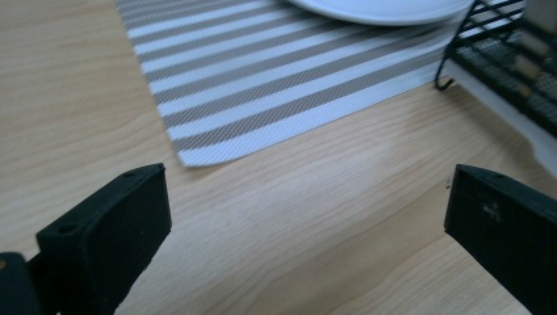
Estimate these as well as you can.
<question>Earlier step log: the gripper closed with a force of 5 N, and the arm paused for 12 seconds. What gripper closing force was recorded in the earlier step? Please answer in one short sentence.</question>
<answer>The recorded gripper closing force was 5 N.</answer>
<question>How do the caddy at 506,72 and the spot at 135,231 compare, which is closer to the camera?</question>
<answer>The spot at 135,231</answer>
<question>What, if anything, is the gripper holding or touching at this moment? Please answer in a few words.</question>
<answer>Nothing; the gripper is empty.</answer>
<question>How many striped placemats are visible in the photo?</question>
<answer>One placemat</answer>
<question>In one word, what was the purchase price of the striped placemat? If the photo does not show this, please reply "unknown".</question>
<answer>Unknown</answer>
